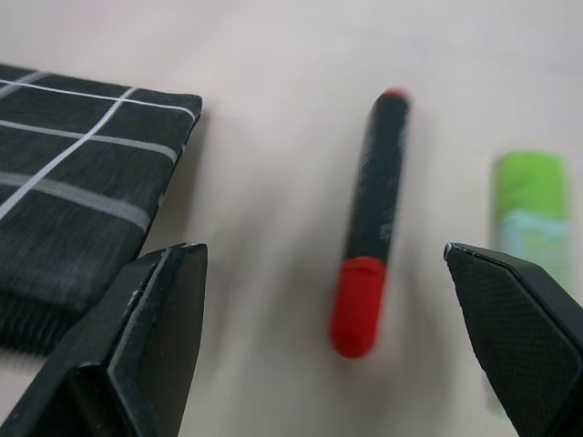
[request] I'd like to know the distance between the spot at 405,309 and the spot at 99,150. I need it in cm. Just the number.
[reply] 12.0
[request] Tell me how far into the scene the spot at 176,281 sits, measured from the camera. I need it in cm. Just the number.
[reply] 7.2
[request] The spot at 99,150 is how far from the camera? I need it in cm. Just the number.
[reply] 12.1
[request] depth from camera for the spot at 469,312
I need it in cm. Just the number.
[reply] 9.1
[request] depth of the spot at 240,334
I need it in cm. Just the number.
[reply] 12.0
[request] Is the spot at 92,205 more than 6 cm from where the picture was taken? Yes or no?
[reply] yes
